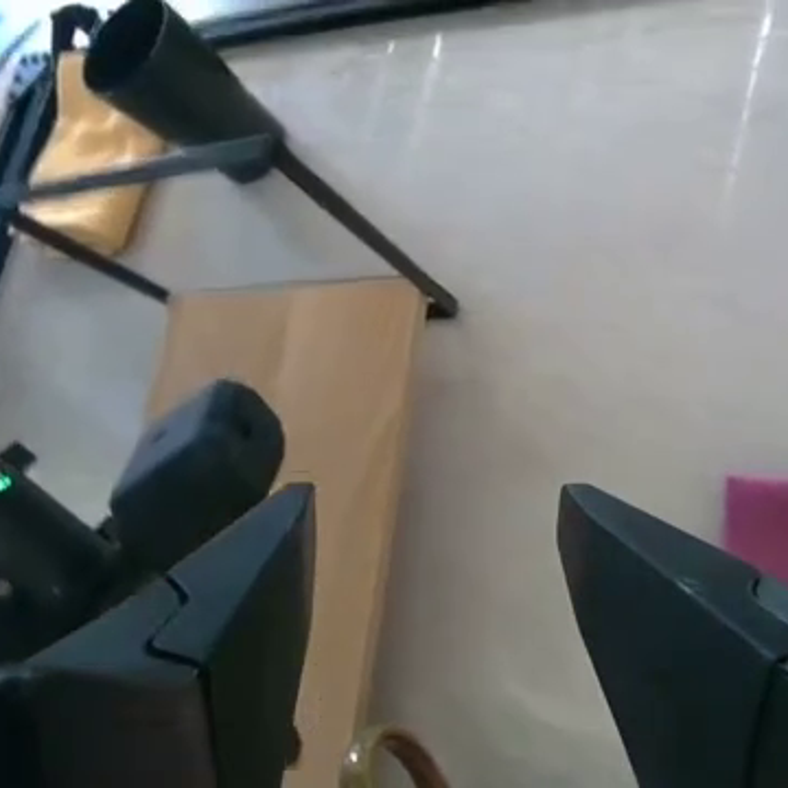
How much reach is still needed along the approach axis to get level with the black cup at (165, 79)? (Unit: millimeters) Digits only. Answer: 387
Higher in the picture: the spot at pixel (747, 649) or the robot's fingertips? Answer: the robot's fingertips
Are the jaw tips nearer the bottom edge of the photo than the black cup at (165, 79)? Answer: yes
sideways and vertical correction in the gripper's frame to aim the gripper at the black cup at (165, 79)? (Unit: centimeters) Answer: left by 15 and up by 8
